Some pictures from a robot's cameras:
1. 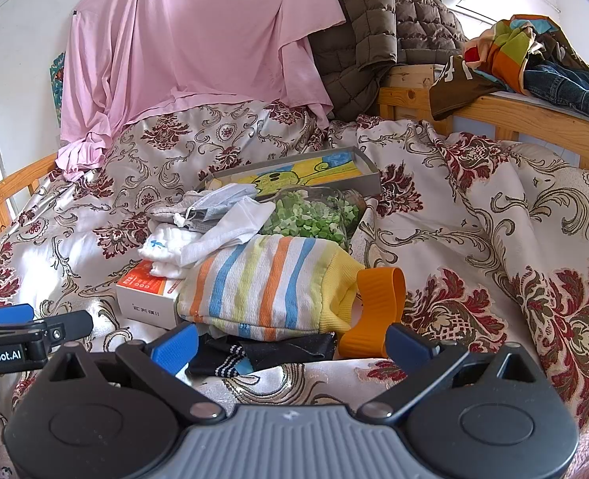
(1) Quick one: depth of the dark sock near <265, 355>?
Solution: 22.6 centimeters.
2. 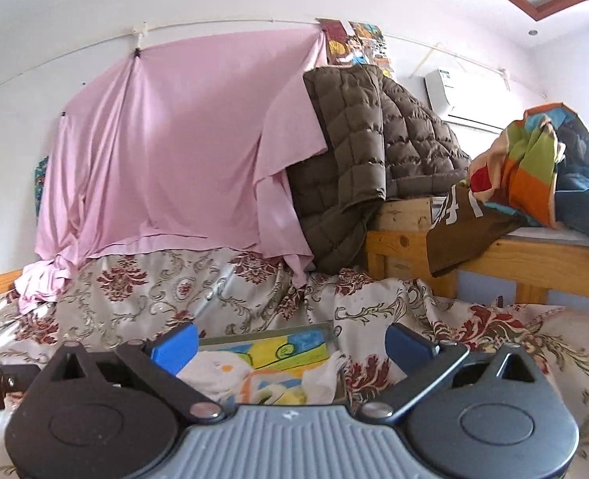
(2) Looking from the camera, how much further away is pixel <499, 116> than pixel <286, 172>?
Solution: 52.3 centimeters.
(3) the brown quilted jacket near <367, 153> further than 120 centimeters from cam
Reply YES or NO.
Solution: NO.
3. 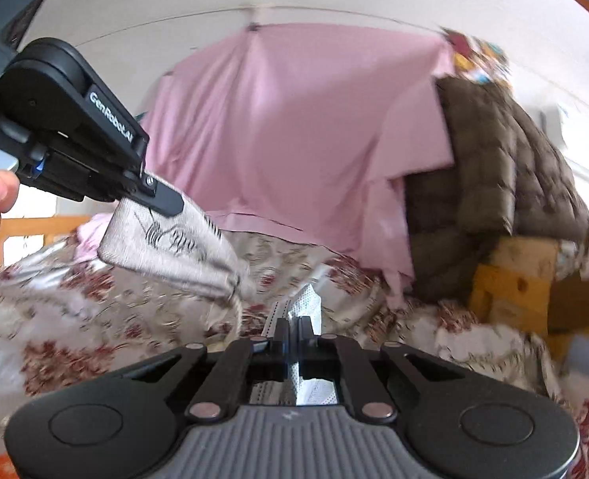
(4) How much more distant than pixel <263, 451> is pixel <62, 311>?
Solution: 33.6 centimeters.
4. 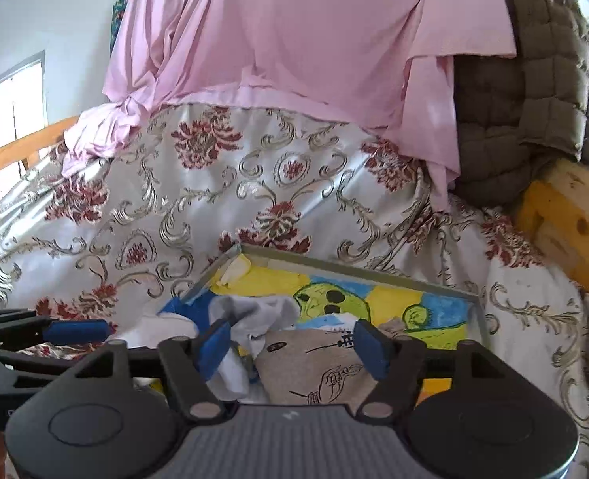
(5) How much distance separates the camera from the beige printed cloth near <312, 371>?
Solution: 19.3 centimeters.
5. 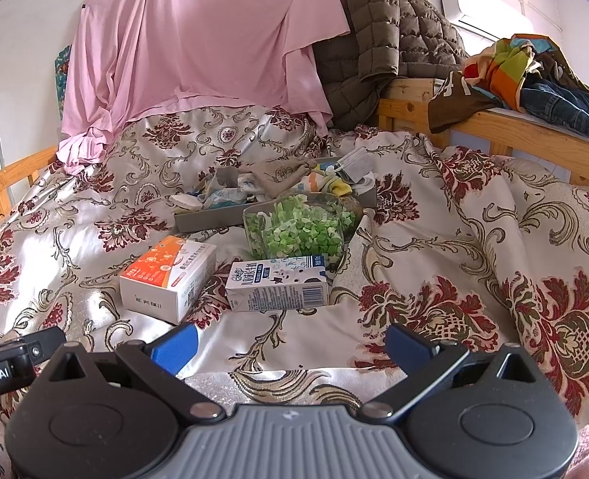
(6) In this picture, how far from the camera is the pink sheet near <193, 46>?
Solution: 96.2 centimeters.
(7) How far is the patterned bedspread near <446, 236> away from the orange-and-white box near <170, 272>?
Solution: 36.7 centimeters.
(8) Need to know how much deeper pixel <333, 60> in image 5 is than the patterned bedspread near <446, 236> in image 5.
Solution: 46.5 centimeters.
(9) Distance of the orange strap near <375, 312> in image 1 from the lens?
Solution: 25.1 centimeters.
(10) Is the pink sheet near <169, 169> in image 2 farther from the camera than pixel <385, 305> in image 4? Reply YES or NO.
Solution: YES.
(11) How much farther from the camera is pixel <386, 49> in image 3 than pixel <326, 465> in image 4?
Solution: 99.6 centimeters.
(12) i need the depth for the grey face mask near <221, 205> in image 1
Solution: 35.1 centimeters.
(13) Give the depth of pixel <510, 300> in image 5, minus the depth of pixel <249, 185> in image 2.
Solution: -85.4 centimeters.
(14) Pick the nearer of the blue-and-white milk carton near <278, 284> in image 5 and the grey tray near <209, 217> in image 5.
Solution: The blue-and-white milk carton.
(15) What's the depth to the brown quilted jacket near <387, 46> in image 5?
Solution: 67.1 centimeters.
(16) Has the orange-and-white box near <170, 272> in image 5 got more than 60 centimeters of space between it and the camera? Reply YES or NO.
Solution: NO.
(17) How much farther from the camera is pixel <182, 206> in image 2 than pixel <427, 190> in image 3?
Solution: 34.7 centimeters.
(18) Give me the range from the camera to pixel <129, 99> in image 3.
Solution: 115.0 centimeters.
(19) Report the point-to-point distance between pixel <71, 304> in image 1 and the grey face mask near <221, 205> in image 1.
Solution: 22.6 centimeters.
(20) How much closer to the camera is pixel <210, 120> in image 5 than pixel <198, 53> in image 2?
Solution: 27.1 centimeters.
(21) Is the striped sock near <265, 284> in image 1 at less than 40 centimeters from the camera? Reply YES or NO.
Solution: YES.
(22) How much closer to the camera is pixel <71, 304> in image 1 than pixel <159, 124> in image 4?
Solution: 32.2 centimeters.
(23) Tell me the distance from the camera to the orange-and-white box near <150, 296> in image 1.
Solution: 26.7 centimeters.
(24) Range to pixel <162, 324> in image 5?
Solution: 28.2 centimeters.
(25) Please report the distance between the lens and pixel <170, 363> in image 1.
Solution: 9.0 centimeters.
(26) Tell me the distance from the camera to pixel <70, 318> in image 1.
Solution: 14.5 centimeters.
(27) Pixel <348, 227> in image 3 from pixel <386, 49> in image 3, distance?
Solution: 82.4 centimeters.
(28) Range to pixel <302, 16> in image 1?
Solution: 78.7 centimeters.
